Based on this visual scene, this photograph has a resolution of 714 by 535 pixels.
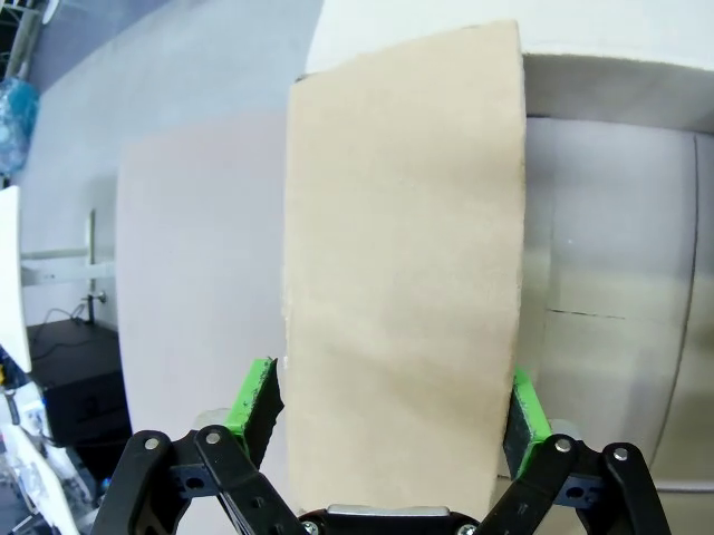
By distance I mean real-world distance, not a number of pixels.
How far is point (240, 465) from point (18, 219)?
1326mm

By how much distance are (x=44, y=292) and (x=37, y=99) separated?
1700 mm

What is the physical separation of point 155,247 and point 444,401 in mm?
390

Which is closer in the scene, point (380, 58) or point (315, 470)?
point (380, 58)

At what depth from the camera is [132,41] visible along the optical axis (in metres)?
1.719

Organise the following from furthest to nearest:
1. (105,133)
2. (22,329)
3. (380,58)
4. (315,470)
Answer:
(105,133) → (22,329) → (315,470) → (380,58)

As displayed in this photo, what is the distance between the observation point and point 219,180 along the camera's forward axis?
36.3 centimetres

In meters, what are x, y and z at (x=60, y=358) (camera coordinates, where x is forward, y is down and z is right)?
(1.329, 0.351, -1.222)

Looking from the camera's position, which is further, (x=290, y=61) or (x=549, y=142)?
(x=290, y=61)

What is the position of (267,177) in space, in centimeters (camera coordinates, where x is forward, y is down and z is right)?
(33.6, -8.2, -7.8)

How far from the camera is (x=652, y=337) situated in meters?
0.204

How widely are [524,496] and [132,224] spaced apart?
49.5 cm

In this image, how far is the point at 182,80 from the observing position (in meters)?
1.551

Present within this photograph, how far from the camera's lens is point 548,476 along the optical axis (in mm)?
87

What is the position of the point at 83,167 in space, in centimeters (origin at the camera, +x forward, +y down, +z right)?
(199.5, -63.5, -165.4)

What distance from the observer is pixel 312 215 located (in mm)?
185

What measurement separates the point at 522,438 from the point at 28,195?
12.258ft

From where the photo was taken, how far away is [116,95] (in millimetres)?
1793

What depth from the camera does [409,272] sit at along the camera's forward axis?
0.484ft

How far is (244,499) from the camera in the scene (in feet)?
0.259

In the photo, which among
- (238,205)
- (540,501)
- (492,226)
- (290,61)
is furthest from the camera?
(290,61)

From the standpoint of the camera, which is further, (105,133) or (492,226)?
(105,133)

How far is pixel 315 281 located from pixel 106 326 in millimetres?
2246
